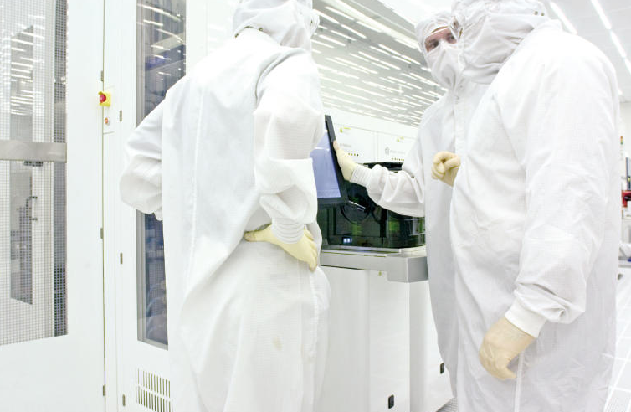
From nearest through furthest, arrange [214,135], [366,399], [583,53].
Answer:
[583,53] → [214,135] → [366,399]

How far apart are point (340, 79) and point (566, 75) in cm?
205

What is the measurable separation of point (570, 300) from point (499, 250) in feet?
0.57

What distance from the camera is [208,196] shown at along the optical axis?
1180mm

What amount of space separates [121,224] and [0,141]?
61 cm

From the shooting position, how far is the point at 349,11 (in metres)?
2.78

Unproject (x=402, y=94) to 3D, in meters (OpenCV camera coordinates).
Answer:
(0.67, -0.87, 3.64)

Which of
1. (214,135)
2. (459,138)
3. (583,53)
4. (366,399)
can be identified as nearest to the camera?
(583,53)

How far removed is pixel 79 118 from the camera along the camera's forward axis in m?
2.21

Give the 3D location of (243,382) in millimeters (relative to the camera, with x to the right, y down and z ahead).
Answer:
(-167, 406, 1107)

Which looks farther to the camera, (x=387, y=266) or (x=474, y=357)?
(x=387, y=266)

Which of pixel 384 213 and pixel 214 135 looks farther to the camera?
pixel 384 213

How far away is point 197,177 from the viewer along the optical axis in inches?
46.7

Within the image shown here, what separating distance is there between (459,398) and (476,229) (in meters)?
0.43

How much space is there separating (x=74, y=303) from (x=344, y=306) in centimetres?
126

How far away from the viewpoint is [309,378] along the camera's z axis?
47.6 inches

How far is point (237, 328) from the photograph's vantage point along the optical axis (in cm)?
112

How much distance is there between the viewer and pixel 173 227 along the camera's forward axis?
49.4 inches

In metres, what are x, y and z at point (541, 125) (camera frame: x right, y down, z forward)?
(0.46, -0.17, 0.96)

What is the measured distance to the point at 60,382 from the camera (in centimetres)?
219

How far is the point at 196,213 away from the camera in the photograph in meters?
1.20

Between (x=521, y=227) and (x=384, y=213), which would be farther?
(x=384, y=213)

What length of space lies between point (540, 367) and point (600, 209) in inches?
13.8
